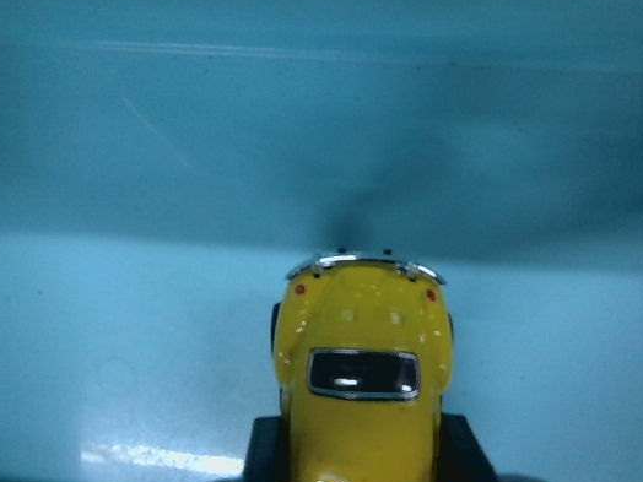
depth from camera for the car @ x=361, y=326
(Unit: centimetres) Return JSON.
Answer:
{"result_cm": 13.9}
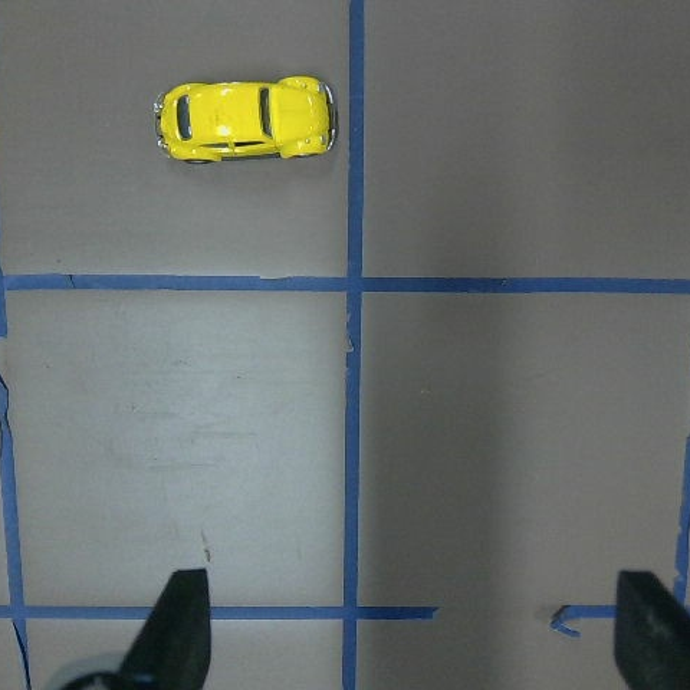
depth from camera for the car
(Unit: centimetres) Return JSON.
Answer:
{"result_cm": 40.6}
